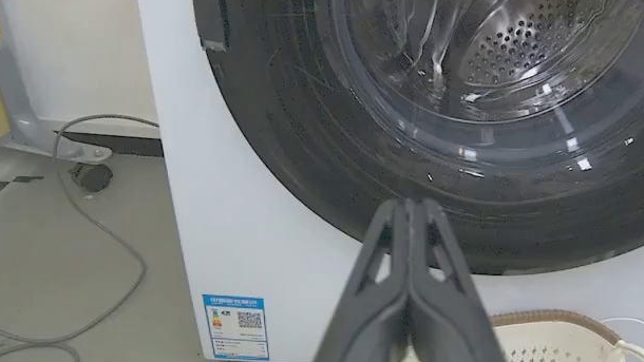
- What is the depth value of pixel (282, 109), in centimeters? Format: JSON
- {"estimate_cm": 44.2}
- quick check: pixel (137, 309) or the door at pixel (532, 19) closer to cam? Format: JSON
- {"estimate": "door at pixel (532, 19)"}
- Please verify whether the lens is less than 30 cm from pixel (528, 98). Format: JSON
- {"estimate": false}
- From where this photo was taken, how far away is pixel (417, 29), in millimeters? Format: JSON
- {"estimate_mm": 463}
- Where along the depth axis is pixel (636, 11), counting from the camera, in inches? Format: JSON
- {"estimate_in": 16.0}
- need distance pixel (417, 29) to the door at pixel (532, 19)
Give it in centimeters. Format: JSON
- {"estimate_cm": 10.4}
